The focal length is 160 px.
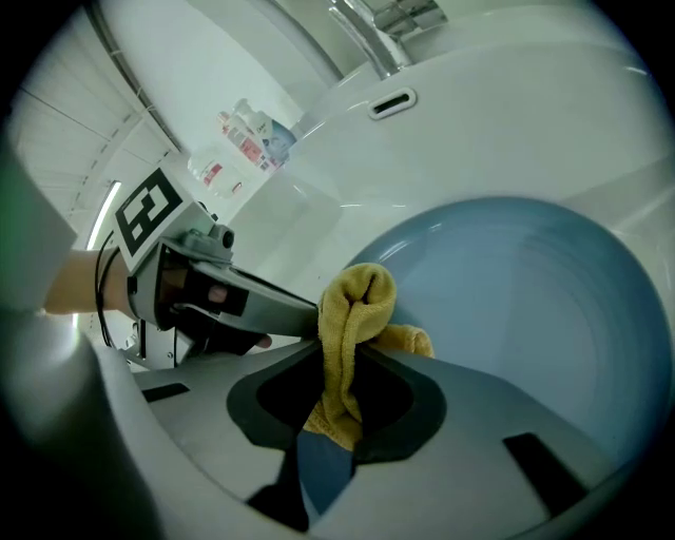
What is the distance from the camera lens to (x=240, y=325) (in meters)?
0.089

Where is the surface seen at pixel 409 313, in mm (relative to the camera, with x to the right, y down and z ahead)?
(57, 35, 117)

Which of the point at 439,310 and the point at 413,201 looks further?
the point at 413,201

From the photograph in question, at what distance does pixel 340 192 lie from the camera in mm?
247

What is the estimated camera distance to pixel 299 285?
23.0cm

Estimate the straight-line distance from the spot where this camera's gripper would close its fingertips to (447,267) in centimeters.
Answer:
11.0

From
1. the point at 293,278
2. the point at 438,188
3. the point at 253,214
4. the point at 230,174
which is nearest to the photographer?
the point at 438,188

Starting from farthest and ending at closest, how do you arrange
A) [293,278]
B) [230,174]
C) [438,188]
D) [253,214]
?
[230,174]
[253,214]
[293,278]
[438,188]

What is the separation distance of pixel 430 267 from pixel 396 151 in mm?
121

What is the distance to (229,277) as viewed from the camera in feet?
0.293

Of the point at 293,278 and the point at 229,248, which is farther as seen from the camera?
the point at 293,278

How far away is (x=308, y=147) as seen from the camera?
0.214 meters

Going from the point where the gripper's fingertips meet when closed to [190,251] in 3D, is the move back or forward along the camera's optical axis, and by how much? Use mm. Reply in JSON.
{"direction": "back", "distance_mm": 27}

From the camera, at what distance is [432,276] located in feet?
0.392

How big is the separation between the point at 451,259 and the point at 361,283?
81mm

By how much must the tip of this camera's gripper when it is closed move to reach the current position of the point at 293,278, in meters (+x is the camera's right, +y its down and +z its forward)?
(-0.063, -0.037, 0.140)

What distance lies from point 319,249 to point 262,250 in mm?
159

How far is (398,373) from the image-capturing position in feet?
0.196

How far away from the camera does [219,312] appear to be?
0.278 ft

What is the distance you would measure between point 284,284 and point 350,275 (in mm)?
182

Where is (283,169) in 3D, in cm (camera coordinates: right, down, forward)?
(-11.9, -21.7, 30.4)

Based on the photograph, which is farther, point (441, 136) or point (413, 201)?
point (413, 201)

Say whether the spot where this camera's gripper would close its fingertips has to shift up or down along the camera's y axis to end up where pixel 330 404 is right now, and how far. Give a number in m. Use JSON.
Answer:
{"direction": "down", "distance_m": 0.038}

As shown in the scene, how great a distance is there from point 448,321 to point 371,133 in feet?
0.625

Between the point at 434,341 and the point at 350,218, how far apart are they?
197mm

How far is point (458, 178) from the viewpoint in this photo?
4.36 inches

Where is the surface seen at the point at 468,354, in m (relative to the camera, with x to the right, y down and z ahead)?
(0.082, 0.054, 0.076)
